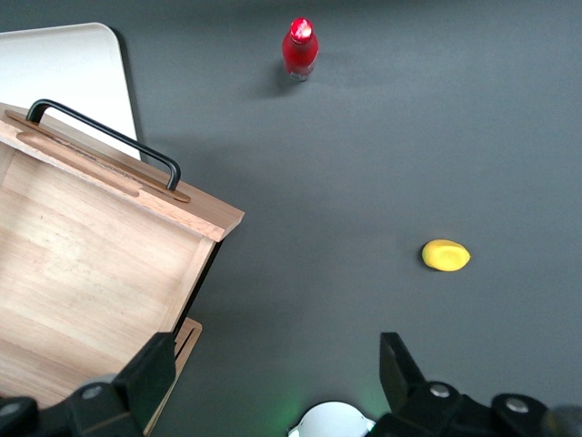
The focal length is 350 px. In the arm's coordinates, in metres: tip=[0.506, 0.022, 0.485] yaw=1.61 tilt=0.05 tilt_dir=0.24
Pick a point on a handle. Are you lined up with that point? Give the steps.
Handle: pixel (41, 105)
Spot straight below the gripper: (288, 199)
Error right in the picture ~ -0.250 m
Error up in the picture ~ 0.139 m
Picture right, in the arm's axes = (cos(yaw), sin(yaw)) = (cos(1.61), sin(1.61)) = (-0.039, 0.999)
Picture up, in the arm's axes = (-sin(yaw), cos(yaw)) = (-0.999, -0.039)
Move = error right * picture right + error up * picture up = -0.250 * (-0.039, 0.999) + 0.139 * (-0.999, -0.039) = (-0.129, -0.255) m
New position = tip + move = (0.506, 0.022) + (-0.129, -0.255) = (0.377, -0.233) m
Length of the move = sqrt((-0.129)**2 + (-0.255)**2) = 0.286 m
Lined up (within 0.02 m)? 0.286 >= 0.02, so no
